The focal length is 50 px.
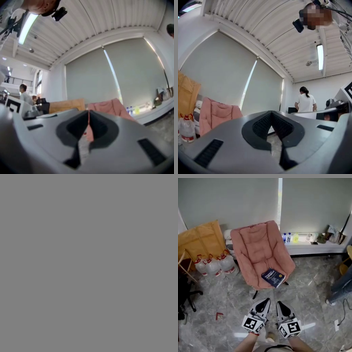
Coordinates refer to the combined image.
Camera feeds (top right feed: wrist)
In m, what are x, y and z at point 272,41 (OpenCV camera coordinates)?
(0.205, -1.517, 1.342)

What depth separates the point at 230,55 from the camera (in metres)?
1.07

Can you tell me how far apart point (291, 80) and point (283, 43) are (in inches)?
84.43

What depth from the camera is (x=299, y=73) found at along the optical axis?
2.42 metres

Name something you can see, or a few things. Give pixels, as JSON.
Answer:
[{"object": "pink chair", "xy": [213, 114]}]

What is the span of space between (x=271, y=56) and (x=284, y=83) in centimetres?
145.4

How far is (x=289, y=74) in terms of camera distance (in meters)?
2.68

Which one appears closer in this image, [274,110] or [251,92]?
[251,92]

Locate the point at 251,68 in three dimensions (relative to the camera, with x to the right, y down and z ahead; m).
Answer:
(-0.396, -0.559, 1.468)

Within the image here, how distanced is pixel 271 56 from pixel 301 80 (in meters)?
2.25

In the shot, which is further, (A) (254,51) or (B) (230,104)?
(A) (254,51)

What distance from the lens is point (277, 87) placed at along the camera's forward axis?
7.088 ft

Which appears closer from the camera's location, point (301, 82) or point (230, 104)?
point (230, 104)

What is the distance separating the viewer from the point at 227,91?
0.97 meters

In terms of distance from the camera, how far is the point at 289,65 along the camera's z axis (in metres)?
2.12

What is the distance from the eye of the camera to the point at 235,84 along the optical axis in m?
1.11

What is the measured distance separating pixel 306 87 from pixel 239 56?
3.37 m

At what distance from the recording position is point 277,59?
78.88 inches
